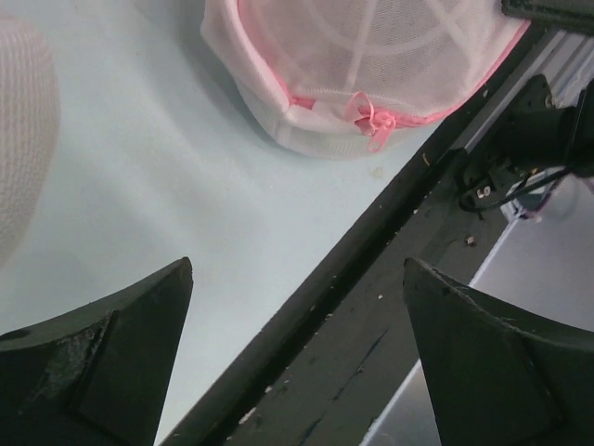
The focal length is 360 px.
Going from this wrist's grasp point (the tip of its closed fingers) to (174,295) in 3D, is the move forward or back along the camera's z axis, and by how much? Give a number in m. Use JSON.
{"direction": "back", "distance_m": 0.020}

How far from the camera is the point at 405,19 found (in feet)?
0.57

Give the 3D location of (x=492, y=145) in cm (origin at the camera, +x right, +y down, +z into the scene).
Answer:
(21.2, -8.9, 39.6)

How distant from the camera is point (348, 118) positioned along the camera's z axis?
0.648 feet

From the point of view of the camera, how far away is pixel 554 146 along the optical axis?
35.5cm

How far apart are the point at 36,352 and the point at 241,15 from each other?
178mm

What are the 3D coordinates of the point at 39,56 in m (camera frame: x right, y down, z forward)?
(-0.092, -0.060, 0.126)

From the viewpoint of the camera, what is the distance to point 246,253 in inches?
10.73

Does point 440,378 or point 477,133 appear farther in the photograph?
point 477,133

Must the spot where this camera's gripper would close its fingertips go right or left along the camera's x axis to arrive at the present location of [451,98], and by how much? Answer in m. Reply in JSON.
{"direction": "right", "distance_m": 0.081}

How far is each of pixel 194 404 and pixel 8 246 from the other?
0.18 m

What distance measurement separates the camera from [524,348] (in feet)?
0.23

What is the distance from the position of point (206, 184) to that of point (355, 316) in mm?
174

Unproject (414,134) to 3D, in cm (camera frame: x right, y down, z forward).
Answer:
(11.1, -8.9, 35.2)

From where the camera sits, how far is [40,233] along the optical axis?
207mm

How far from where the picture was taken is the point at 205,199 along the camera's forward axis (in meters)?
0.25

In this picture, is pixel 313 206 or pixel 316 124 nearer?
pixel 316 124

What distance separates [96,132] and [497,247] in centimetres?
41.9

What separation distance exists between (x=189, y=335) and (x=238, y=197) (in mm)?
104

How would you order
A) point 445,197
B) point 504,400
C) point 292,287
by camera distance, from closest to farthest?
point 504,400 < point 292,287 < point 445,197

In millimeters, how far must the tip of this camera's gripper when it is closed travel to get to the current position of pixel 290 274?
146

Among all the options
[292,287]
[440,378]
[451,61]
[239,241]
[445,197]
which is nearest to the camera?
[440,378]

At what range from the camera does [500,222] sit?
421mm

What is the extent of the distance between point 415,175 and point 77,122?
29.5 cm

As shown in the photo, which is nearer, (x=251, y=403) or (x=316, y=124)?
(x=316, y=124)

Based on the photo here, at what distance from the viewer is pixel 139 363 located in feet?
0.33

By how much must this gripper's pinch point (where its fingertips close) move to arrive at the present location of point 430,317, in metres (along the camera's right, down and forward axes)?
(0.045, 0.012, -0.030)
